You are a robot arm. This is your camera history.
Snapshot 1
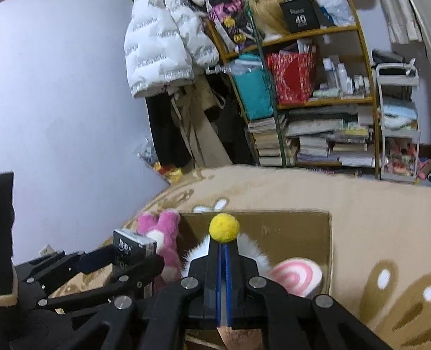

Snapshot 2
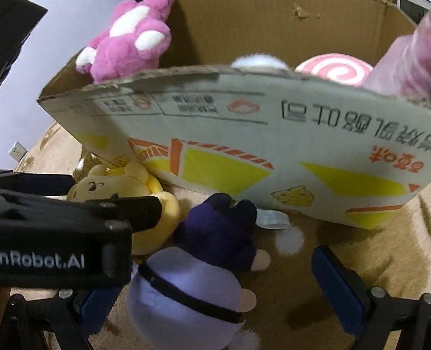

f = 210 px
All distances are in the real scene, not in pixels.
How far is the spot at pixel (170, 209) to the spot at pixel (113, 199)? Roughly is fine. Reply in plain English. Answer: Close to 2 in.
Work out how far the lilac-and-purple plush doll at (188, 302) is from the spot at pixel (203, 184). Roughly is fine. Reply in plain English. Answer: Approximately 3 in.
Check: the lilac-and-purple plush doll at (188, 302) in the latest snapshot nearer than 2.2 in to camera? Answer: no
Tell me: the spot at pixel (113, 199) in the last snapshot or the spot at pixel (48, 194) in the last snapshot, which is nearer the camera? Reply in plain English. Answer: Going with the spot at pixel (113, 199) in the last snapshot.
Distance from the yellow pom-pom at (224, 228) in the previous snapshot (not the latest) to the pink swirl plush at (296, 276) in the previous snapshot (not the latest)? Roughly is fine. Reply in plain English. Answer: approx 6 in
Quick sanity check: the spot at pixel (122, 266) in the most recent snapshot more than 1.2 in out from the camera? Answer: yes
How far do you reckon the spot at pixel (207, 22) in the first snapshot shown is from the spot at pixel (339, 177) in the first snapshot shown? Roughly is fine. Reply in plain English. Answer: I get 38 in.
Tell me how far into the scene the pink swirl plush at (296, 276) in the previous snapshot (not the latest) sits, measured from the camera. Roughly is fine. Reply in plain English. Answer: Approximately 8 in.
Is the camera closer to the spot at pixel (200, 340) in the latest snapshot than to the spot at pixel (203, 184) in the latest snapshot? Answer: yes
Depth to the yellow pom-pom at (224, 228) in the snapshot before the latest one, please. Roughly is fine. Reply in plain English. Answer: Depth: 4 in.
